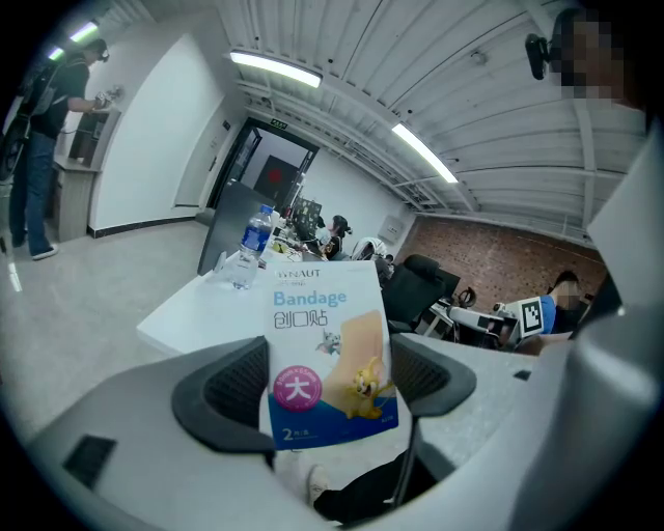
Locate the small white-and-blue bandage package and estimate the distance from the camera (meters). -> column 330, row 353, 0.08 metres
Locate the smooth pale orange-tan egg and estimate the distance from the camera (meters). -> Not in view.
